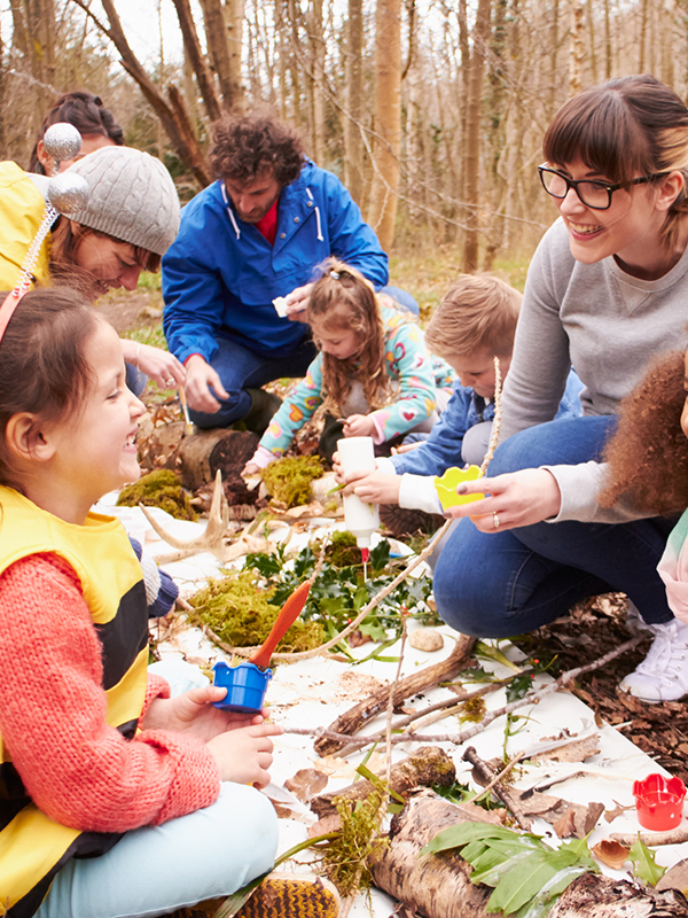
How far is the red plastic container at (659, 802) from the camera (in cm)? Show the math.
Endpoints: (657, 773), (657, 831)
True span ≈ 11.9 cm
Span in the image = 831 - 773 = 58 px
Focal length ≈ 880 px
Distance from the camera = focal length * true span / span in the image = 880 * 11.9 / 58 = 180.6 cm
